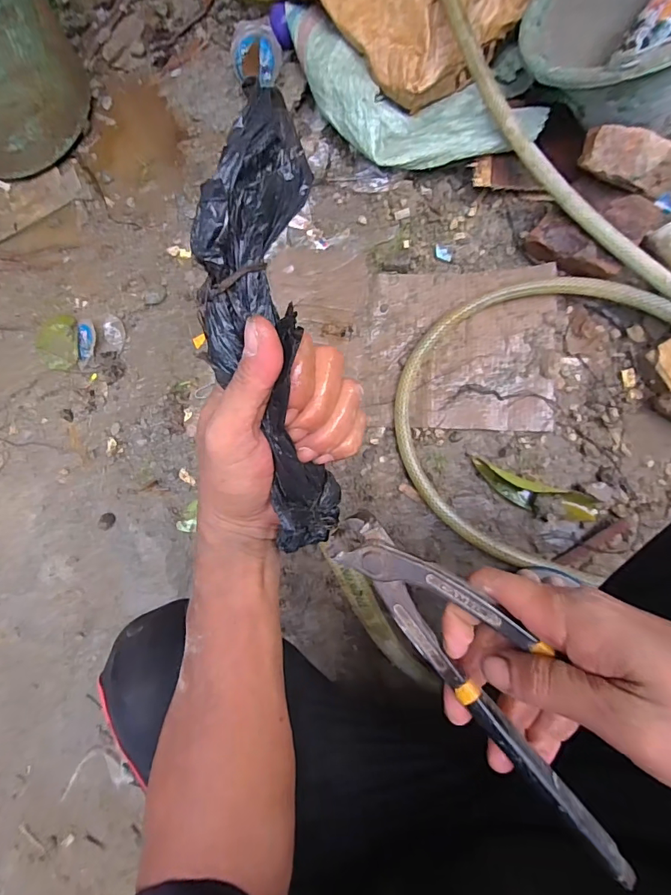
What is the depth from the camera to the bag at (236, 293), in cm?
23.7
